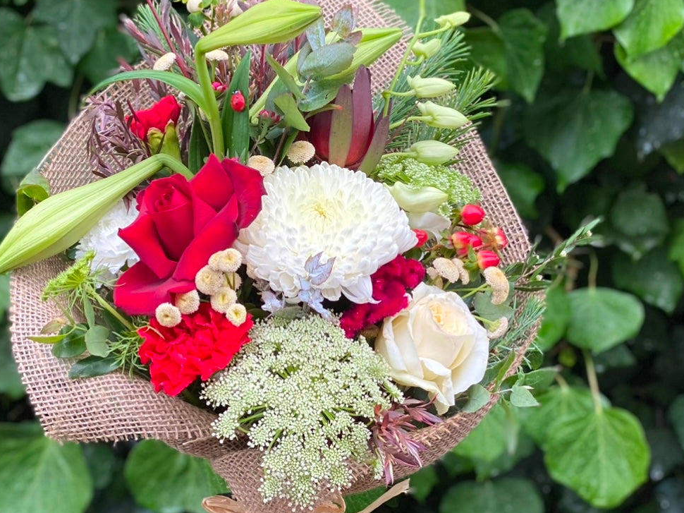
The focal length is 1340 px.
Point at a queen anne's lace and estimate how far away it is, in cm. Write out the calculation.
Position in the image: (303, 403)
Endpoints: (300, 318), (304, 507)
Apparent span = √((304 − 300)² + (507 − 318)²) = 189 px
True span ≈ 11.0 cm
Depth = focal length × true span ÷ apparent span = 1340 × 11.0 ÷ 189 = 78.0 cm
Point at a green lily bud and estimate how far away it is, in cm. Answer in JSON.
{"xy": [68, 216], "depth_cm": 80.7}
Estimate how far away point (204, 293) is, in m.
0.796
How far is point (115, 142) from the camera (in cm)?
86.3
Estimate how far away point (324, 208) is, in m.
0.788
